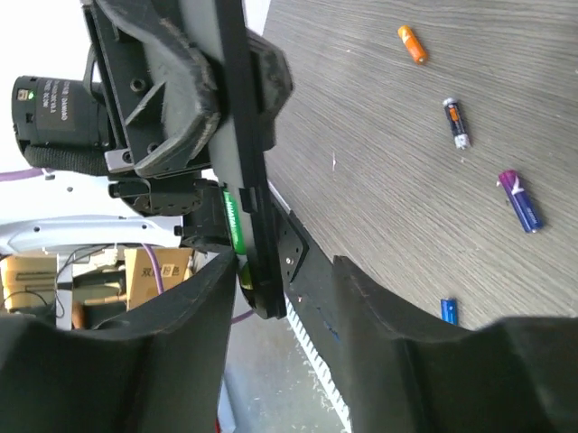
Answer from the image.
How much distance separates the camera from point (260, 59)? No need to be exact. 0.10 metres
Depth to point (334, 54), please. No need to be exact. 0.42 metres
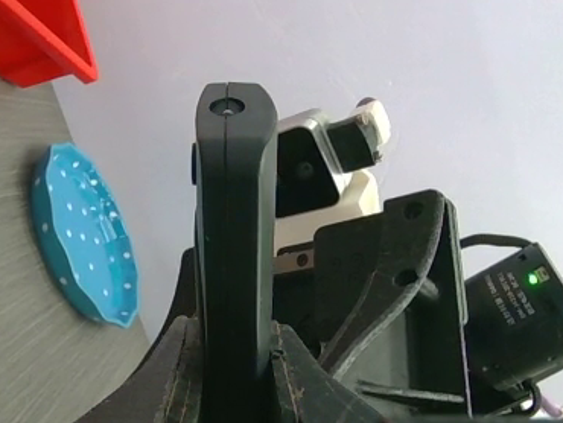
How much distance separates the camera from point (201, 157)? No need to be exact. 0.09 metres
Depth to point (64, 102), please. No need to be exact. 0.73 metres
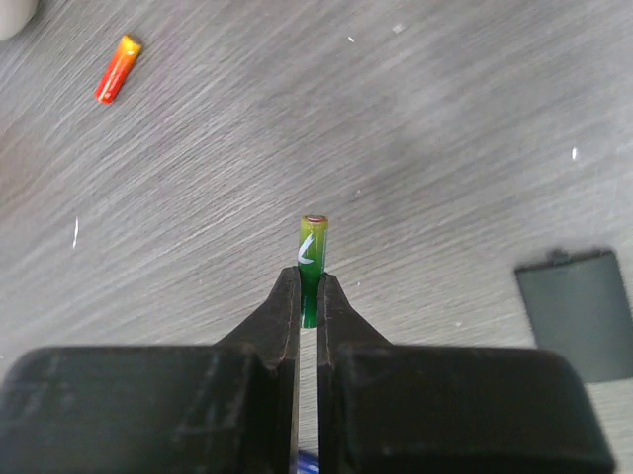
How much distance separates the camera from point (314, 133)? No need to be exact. 0.19 metres
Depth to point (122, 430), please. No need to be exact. 0.03 metres
